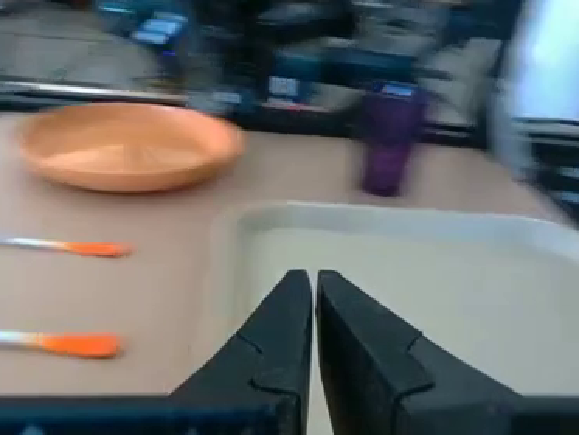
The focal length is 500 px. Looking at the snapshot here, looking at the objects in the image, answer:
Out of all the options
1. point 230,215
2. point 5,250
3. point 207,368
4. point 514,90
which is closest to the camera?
point 207,368

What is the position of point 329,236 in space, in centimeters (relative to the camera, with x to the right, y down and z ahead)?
(3.6, 1.7, 46.4)

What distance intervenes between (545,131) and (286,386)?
0.845 meters

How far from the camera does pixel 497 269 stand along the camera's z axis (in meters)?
0.445

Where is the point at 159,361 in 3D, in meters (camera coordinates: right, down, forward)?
(-0.079, 0.087, 0.304)

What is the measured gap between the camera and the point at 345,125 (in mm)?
734

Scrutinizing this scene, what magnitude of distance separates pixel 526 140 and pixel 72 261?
0.670 meters

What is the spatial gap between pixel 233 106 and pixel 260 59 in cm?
7.5

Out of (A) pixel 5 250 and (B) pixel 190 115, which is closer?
(A) pixel 5 250

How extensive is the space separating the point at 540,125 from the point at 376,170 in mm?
403

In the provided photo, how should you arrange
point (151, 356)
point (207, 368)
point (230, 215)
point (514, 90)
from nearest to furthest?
point (207, 368) < point (151, 356) < point (230, 215) < point (514, 90)

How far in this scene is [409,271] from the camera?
0.426 m

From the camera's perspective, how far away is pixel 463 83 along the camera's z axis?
2.434 feet

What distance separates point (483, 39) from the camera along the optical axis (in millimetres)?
702

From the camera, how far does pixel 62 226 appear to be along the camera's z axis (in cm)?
42.5

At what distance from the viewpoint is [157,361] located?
0.998ft

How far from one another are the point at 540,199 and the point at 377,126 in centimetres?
22.7

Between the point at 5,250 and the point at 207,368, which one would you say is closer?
the point at 207,368

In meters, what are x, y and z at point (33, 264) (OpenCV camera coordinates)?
(-0.195, 0.036, 0.374)

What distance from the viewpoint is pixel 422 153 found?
703 mm

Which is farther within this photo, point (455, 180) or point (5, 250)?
point (455, 180)

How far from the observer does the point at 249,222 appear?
46.0 cm

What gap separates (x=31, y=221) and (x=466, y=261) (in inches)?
15.03
